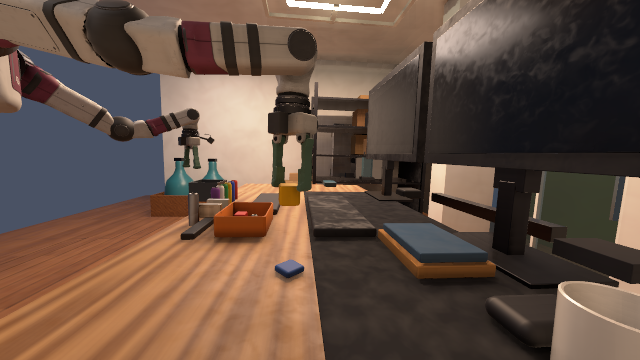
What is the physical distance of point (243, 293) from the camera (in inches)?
15.05

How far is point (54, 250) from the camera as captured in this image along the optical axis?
87.04 inches

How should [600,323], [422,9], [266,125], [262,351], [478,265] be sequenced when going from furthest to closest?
[266,125], [422,9], [478,265], [262,351], [600,323]

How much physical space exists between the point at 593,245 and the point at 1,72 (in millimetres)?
1282

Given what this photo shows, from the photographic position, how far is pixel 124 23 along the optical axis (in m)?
0.288

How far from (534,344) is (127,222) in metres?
4.044

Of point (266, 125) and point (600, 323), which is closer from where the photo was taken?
point (600, 323)

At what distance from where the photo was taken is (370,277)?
0.437m

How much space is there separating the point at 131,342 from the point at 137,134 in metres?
0.787

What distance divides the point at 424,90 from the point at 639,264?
0.730 metres

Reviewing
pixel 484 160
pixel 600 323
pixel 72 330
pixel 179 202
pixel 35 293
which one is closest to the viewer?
pixel 600 323

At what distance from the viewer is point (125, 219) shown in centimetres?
325.5

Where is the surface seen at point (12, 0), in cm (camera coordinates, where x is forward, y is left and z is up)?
(29.0, 38.5, 22.5)

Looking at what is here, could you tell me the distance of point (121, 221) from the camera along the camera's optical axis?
3159 millimetres

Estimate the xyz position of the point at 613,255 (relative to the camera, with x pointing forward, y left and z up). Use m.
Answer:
(0.478, -0.604, -0.155)

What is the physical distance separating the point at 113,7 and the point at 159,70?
3.02 inches

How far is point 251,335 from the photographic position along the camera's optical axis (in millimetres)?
295

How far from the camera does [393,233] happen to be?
1.858 feet

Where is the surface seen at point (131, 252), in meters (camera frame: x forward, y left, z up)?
(0.524, 0.426, -0.164)

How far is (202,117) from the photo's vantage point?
4.200m

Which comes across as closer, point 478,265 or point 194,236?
point 478,265

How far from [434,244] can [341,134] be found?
3.898 meters

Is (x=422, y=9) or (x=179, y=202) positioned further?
(x=179, y=202)
